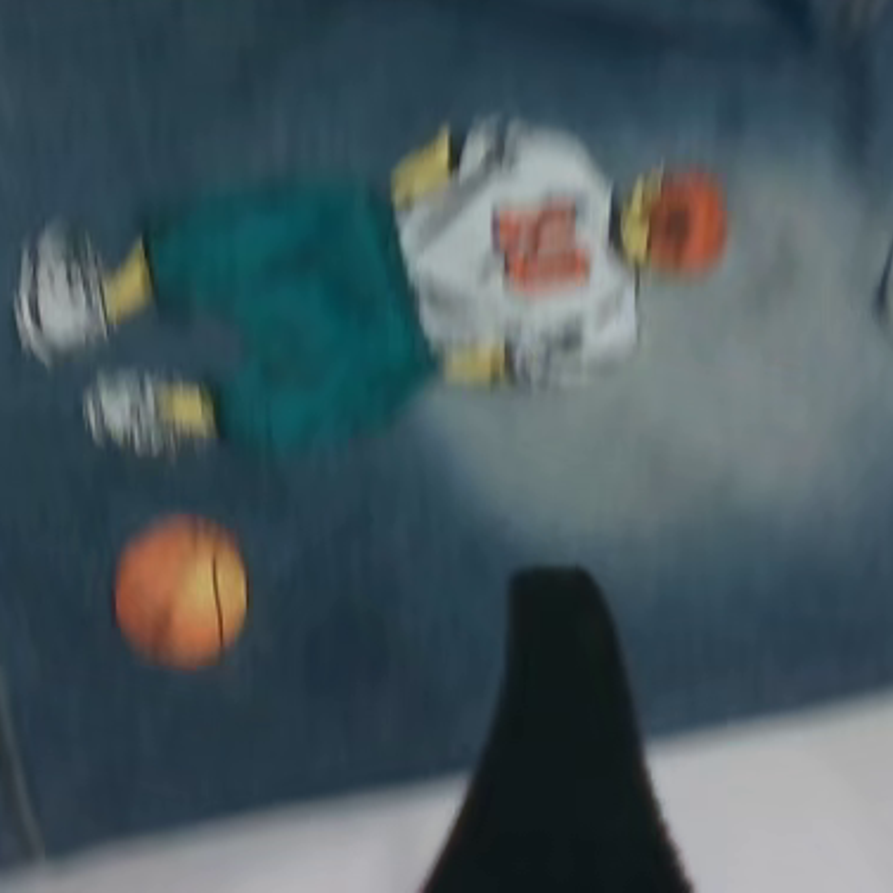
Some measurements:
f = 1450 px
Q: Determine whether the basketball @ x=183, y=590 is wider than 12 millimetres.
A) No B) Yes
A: B
